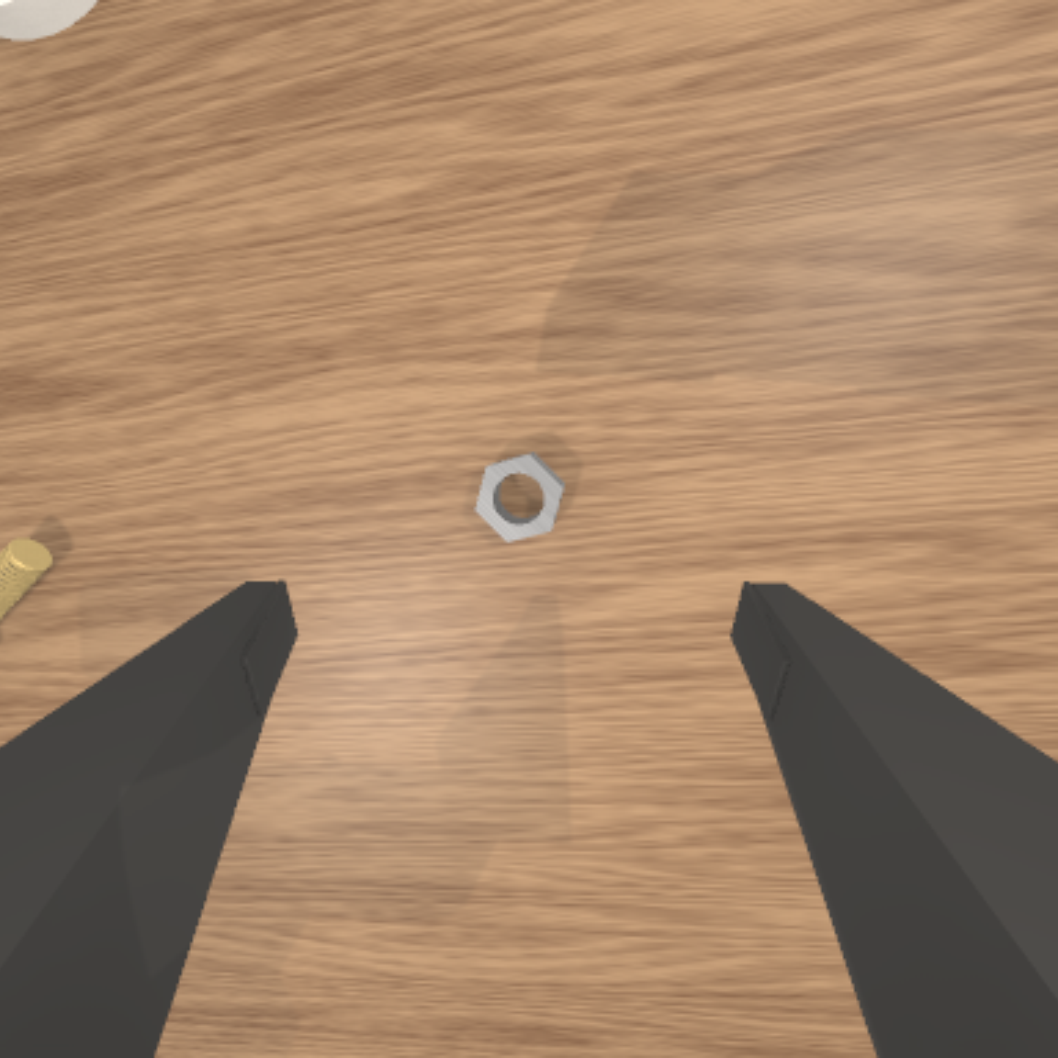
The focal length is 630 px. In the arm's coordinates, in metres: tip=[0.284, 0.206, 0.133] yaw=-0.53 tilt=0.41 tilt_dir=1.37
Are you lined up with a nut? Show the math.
Nut: at (519, 524)
Spot straight below the gripper: (548, 530)
Gap right in the image ≈ -0.009 m
Gap up in the image ≈ 0.002 m
Image right, in the arm's axes = (cos(yaw), sin(yaw)) = (cos(-0.53), sin(-0.53)) = (0.863, -0.506)
Image up, in the arm's axes = (-sin(yaw), cos(yaw)) = (0.506, 0.863)
Move = gap right * image right + gap up * image up = -0.009 * (0.863, -0.506) + 0.002 * (0.506, 0.863) = (-0.007, 0.006) m
Goal = tip + move = (0.284, 0.206) + (-0.007, 0.006) = (0.277, 0.212) m
Distance to move = sqrt((-0.007)^2 + 0.006^2) = 0.009 m
Lined up (within 0.02 m)? 0.009 < 0.02, so yes
